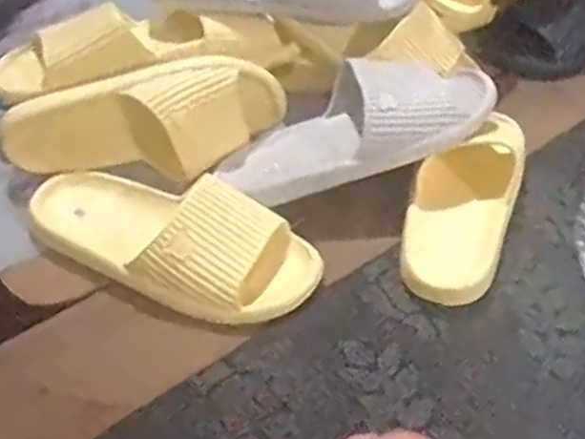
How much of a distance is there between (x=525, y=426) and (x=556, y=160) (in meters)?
0.30

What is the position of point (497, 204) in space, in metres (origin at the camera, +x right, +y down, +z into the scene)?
(0.188, -0.013, 0.678)

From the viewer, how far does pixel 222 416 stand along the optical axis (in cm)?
57.7

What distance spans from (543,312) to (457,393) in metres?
0.11

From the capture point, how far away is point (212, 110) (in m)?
0.71

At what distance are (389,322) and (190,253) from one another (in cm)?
17.0

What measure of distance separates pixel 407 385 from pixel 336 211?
0.17 meters

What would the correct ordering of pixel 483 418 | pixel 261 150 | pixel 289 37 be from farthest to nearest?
pixel 289 37, pixel 261 150, pixel 483 418

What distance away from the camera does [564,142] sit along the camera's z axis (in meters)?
0.77

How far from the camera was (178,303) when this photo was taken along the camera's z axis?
62.0cm

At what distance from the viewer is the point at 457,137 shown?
26.73 inches

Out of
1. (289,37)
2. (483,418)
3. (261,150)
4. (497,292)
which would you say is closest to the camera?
(483,418)

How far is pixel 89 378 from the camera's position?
59.8cm

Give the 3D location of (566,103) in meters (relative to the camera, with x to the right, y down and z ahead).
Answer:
(0.308, -0.130, 0.818)

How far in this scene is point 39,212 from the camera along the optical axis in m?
0.70

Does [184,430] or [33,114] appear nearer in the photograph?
[184,430]

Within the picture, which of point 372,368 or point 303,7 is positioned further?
point 303,7

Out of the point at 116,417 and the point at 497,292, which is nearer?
the point at 116,417

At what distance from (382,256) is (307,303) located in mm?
84

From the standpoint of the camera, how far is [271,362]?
0.60 meters

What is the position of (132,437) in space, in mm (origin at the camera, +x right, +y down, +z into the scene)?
(-110, 153, 569)

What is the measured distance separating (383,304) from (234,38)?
33.0cm

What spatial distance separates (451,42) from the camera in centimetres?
77.4
